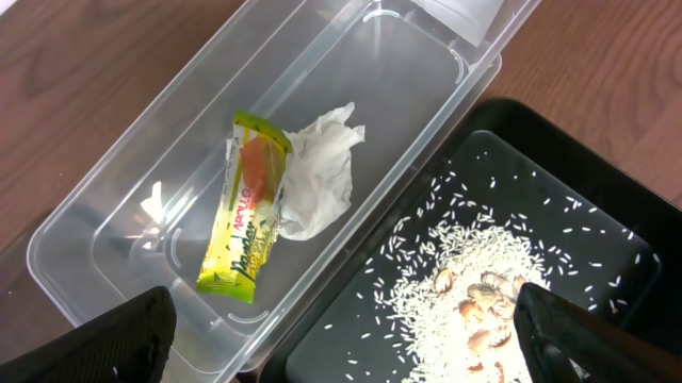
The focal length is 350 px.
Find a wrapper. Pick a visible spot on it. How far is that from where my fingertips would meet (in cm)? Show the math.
Where the fingertips would meet: at (337, 316), depth ≈ 9.5 cm
Wrapper: at (254, 217), depth ≈ 23.9 cm
Forward = object depth − fingertip depth = 23.9 − 9.5 = 14.4 cm
Right of the fingertips ≈ -5.8 cm
Down from the fingertips ≈ -1.6 cm
Total distance = √(forward² + right² + down²) = √(14.4² + (-5.8)² + (-1.6)²) = 15.6 cm
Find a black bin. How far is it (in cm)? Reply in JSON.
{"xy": [597, 234], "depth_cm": 25.7}
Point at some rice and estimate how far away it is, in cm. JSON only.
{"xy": [468, 287], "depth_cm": 25.5}
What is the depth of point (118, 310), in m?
0.08
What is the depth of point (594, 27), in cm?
29.4
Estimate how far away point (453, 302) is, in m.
0.25
